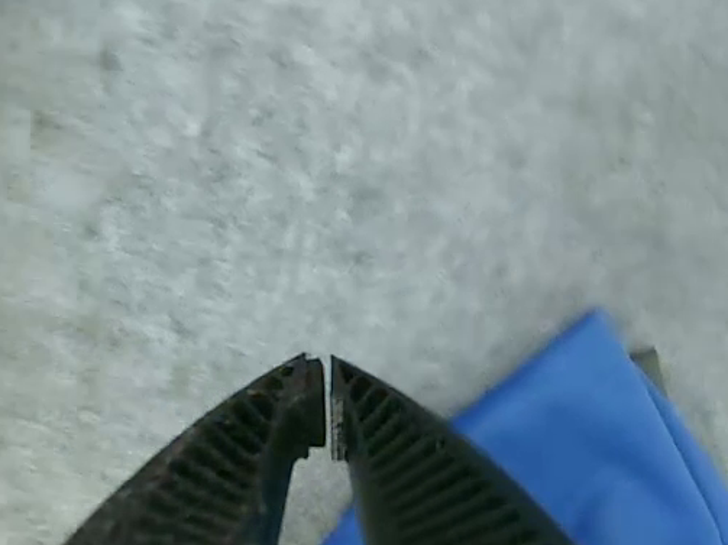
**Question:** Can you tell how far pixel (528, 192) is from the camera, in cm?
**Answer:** Estimated at 26.9 cm.

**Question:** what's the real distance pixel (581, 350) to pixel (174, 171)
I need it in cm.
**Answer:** approx 17.8 cm

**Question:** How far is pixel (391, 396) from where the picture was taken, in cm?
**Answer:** About 11.8 cm.

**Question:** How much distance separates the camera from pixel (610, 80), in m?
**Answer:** Close to 0.264 m.

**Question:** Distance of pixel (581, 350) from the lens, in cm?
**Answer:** 27.1 cm from the camera.

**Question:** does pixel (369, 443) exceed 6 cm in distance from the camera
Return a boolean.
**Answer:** true

